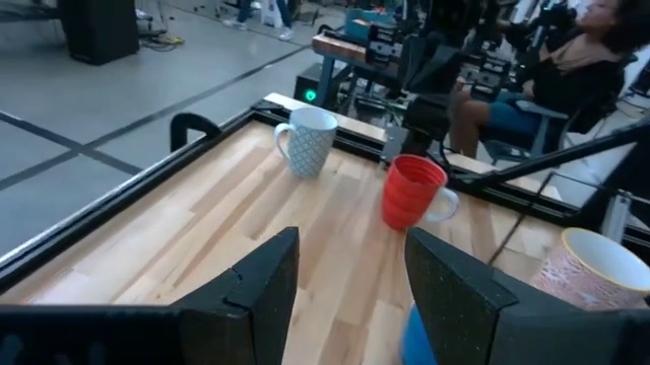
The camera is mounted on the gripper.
In 3D, how far are the fingertips from the red mug at (402,187)?
Answer: Approximately 15.3 inches
In 3D, how far are the fingertips from the coral-patterned mug at (592,273)?
Answer: Approximately 13.2 inches
